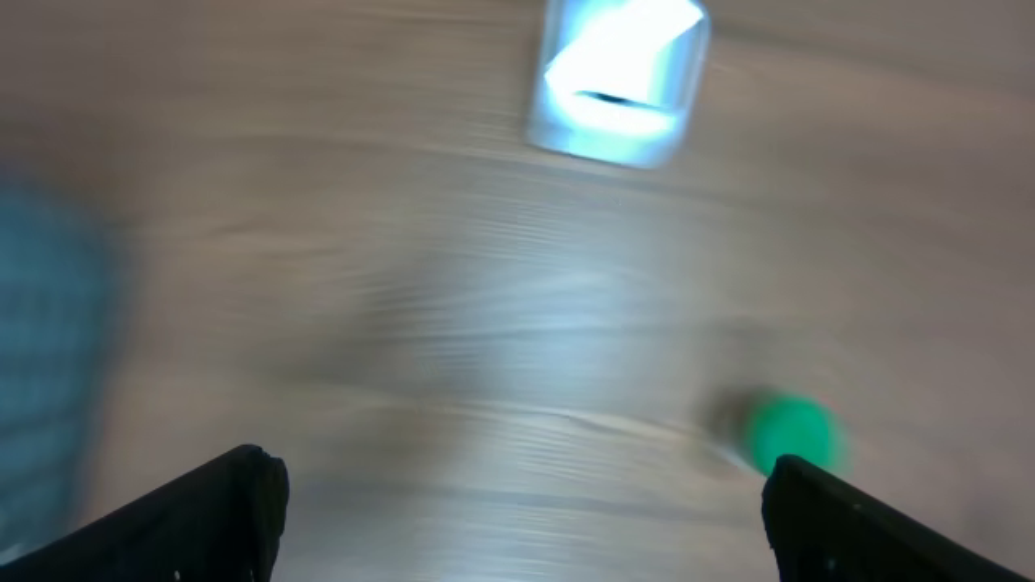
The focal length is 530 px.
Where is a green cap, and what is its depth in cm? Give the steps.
Location: (793, 427)
Endpoints: (745, 438), (840, 429)
Size in the image = √((840 - 745)² + (438 - 429)²) = 95 px
Physical size ≈ 7.4 cm
Distance from the camera = focal length · physical size / size in the image = 530 · 7.4 / 95 = 41.3 cm
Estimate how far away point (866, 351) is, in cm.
49.0
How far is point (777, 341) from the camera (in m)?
0.48
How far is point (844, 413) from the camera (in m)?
0.48
